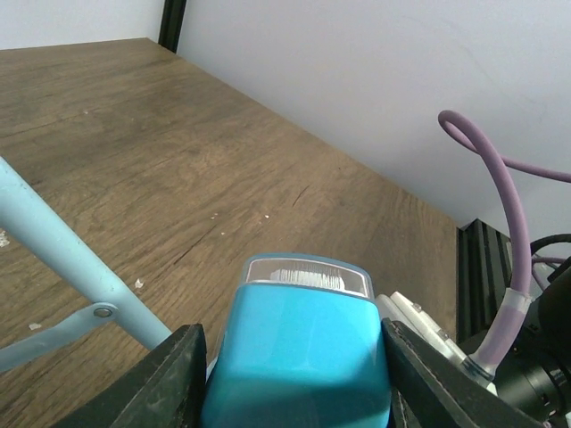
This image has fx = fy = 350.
[INFO] camera depth of point (x=418, y=202): 630 mm
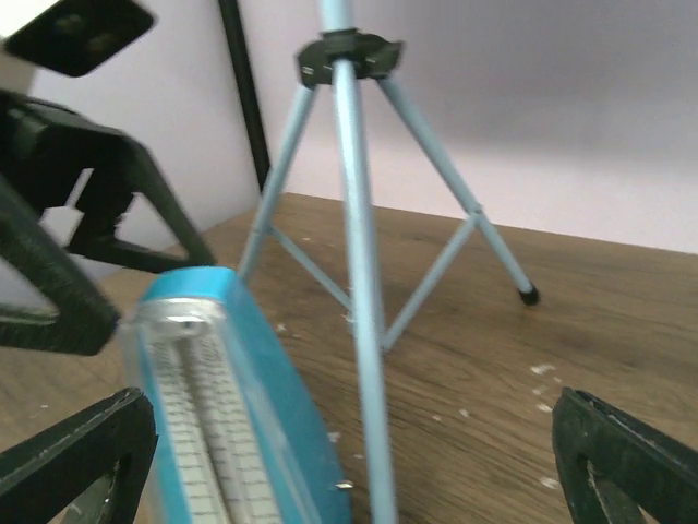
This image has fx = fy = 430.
[INFO] camera depth of point (x=332, y=287): 396 mm
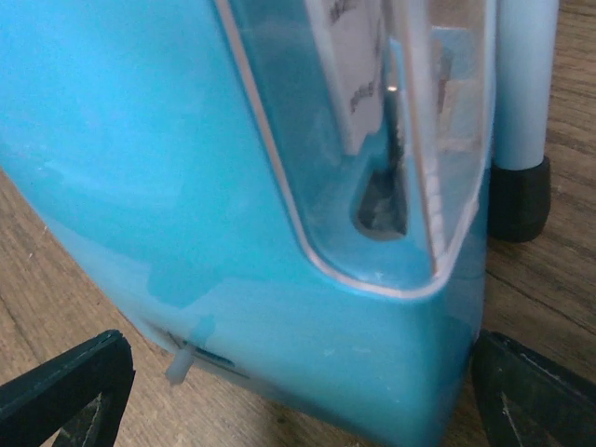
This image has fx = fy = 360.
[INFO] camera depth of point (x=237, y=391): 129 mm
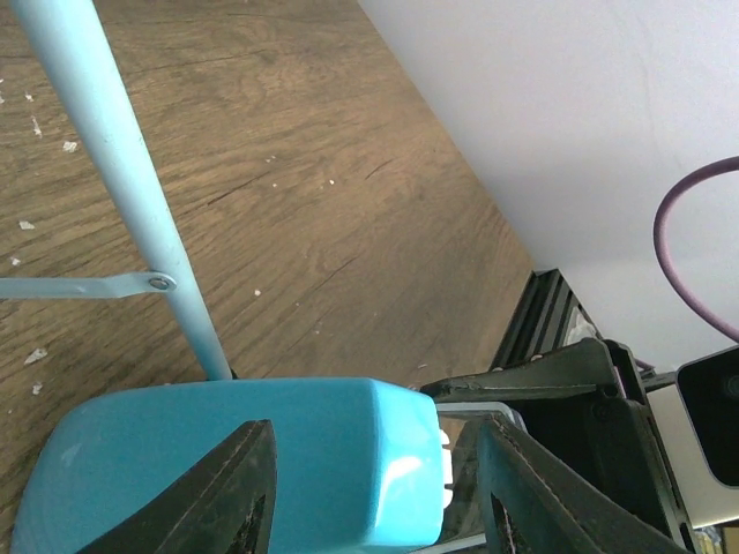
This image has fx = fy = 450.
[INFO] camera depth of point (x=366, y=189): 478 mm
